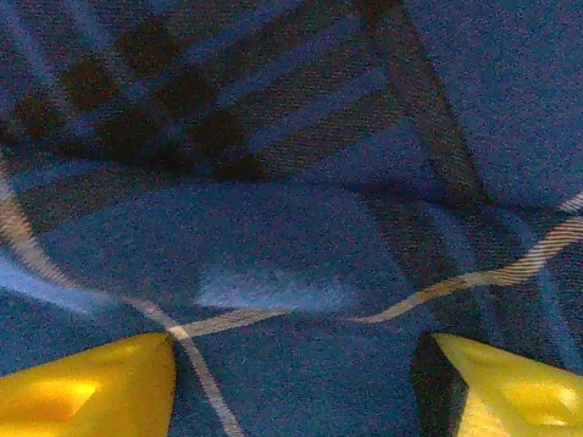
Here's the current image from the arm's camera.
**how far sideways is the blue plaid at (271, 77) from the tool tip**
left by 5 millimeters

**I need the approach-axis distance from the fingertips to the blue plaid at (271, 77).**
10 millimeters

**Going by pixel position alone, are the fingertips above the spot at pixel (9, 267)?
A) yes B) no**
B

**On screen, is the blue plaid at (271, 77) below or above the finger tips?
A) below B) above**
B

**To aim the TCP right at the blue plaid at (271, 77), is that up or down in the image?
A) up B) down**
A

